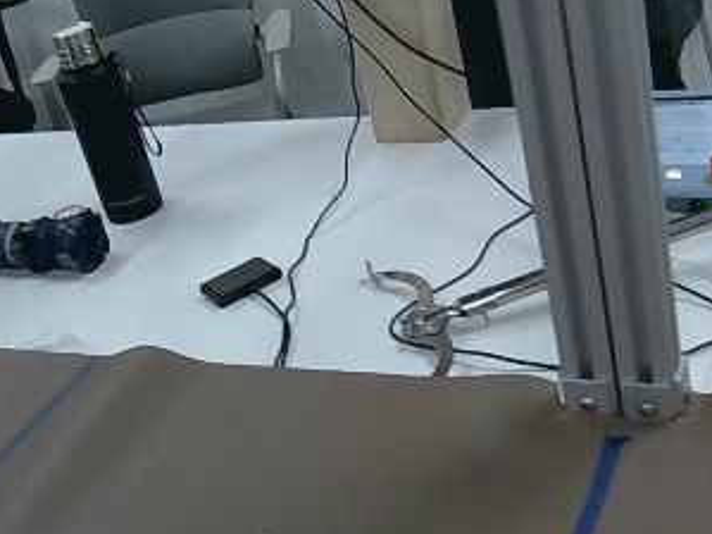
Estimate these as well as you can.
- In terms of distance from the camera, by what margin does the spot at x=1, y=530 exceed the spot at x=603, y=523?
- Something like 0.110 m.
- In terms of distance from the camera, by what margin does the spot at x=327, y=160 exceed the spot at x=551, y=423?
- Something like 0.701 m.
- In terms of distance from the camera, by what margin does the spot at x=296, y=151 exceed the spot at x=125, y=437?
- Something like 0.663 m.
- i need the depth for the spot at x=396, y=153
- About 1.298 m from the camera.
